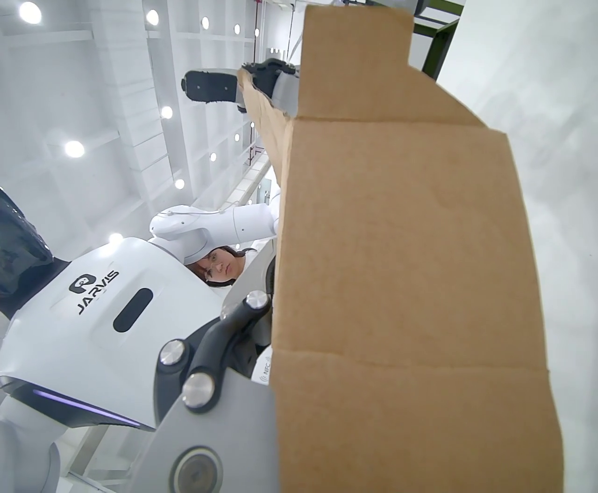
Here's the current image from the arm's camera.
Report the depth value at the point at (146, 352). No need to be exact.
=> ~1 foot
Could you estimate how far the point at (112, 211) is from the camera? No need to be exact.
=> ~13 feet
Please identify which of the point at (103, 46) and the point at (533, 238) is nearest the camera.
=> the point at (533, 238)
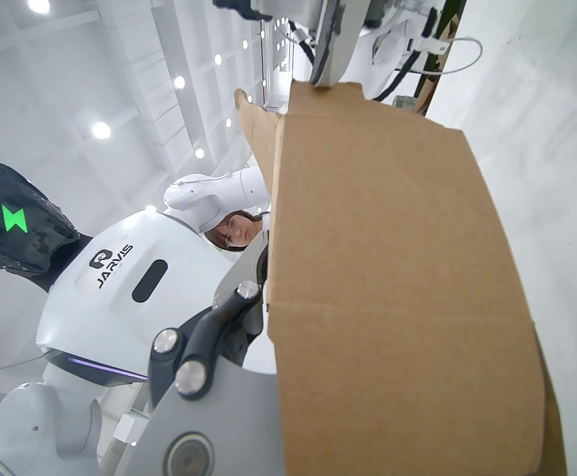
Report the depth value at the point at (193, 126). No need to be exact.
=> ~15 feet
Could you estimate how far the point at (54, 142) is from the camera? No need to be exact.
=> ~9 feet
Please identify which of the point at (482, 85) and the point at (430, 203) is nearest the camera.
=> the point at (430, 203)
